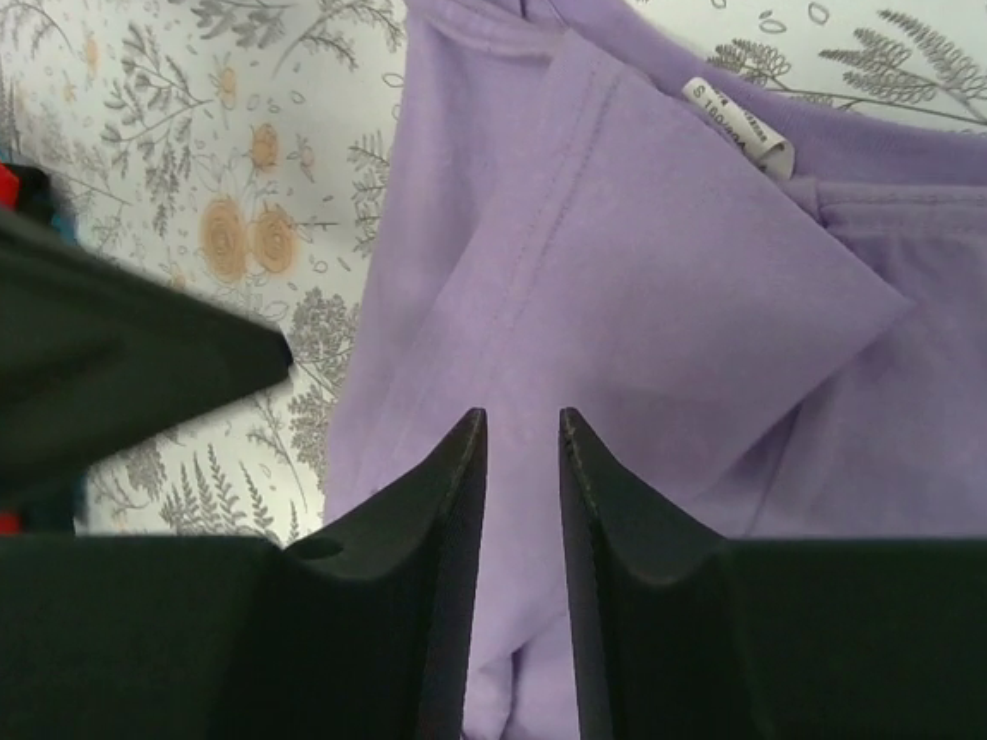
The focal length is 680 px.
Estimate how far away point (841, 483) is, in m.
0.164
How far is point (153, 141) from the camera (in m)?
0.340
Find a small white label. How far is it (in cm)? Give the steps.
Location: (761, 143)
Edge pixels: (686, 84), (791, 169)
Size in the image = √((791 - 686)² + (169 - 84)²) = 135 px
True size ≈ 3.3 cm
Distance from the camera = focal length · true size / size in the image = 680 · 3.3 / 135 = 16.6 cm
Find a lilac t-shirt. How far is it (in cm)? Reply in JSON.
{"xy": [826, 352], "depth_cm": 14.7}
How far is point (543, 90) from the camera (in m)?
0.183
